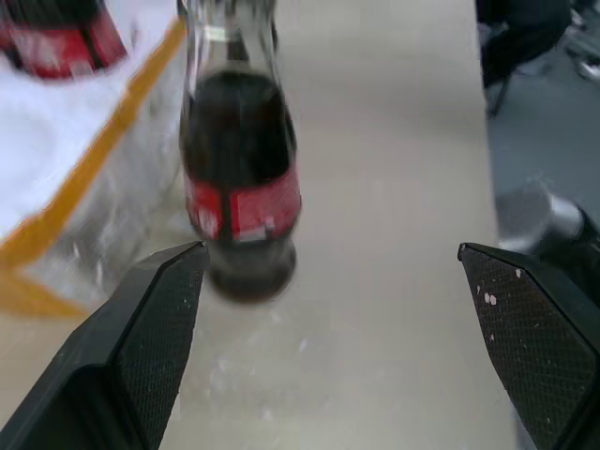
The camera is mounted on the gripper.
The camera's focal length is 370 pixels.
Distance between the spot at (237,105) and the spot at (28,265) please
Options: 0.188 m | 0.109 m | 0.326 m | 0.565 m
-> 0.109 m
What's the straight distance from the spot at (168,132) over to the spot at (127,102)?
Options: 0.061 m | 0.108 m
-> 0.061 m
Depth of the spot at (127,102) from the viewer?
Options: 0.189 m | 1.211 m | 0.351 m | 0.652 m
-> 0.189 m
